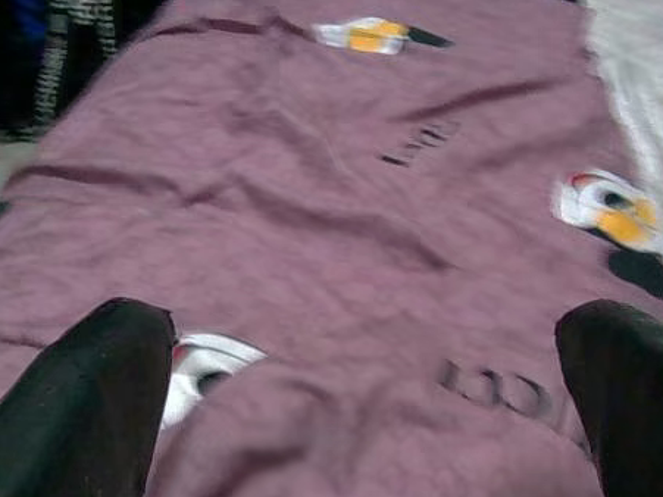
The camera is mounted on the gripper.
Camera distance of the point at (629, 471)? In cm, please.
about 8.1 cm
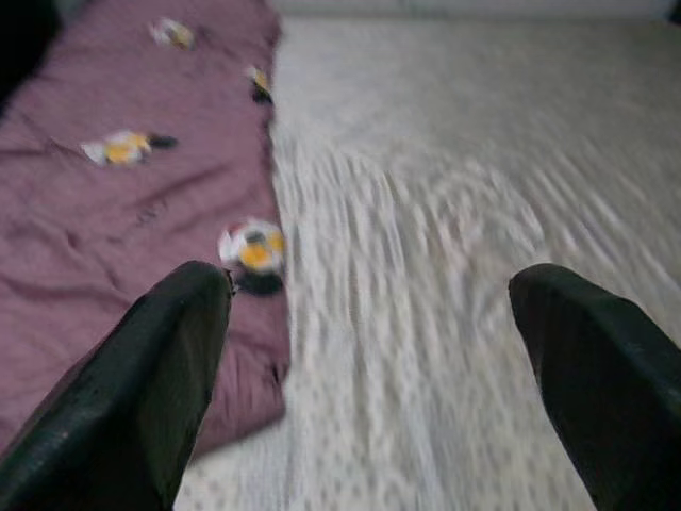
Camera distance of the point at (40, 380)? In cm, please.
about 41.0 cm
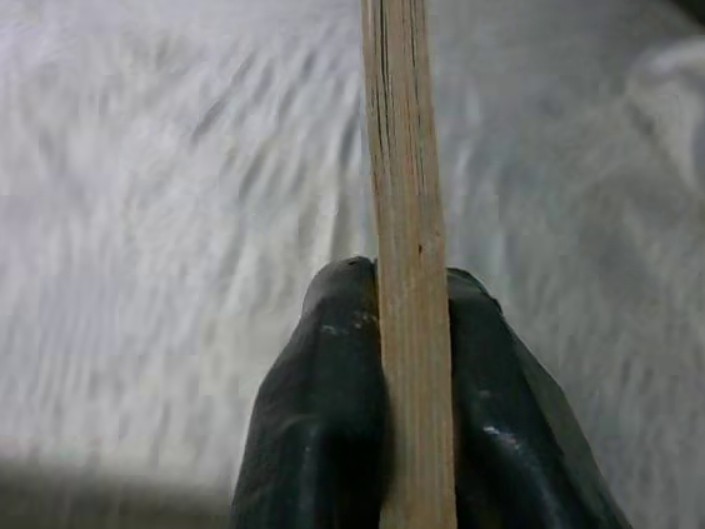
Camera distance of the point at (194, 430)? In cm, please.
about 24.9 cm
